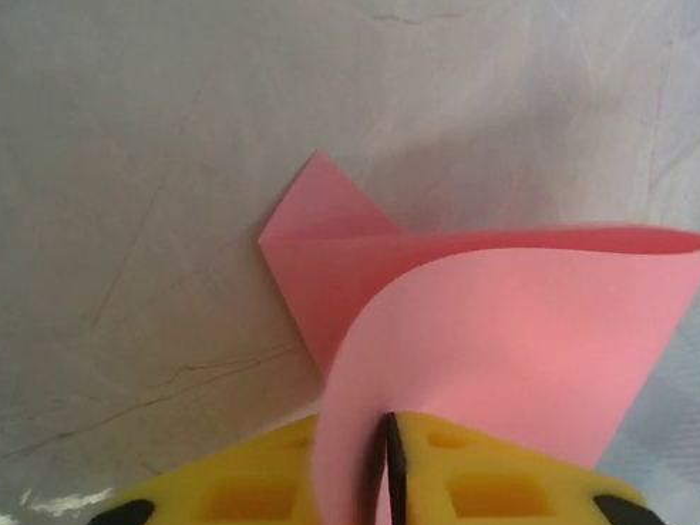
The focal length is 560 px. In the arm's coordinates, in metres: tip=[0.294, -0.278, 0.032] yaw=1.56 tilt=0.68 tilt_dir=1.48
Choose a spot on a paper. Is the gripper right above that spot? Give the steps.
Paper: at (517, 326)
Where the gripper would land: (321, 391)
Offset right in the picture ≈ 0.024 m
Offset up in the picture ≈ 0.016 m
Picture right, in the arm's axes = (cos(yaw), sin(yaw)) = (cos(1.56), sin(1.56)) = (0.011, 1.000)
Picture up, in the arm's axes = (-sin(yaw), cos(yaw)) = (-1.000, 0.011)
Move = offset right × picture right + offset up × picture up = 0.024 × (0.011, 1.000) + 0.016 × (-1.000, 0.011) = (-0.016, 0.024) m
Goal = tip + move = (0.294, -0.278) + (-0.016, 0.024) = (0.278, -0.254) m
Distance to move = √((-0.016)² + 0.024²) = 0.029 m
Lined up (within 0.02 m)? 0.029 ≥ 0.02, so no
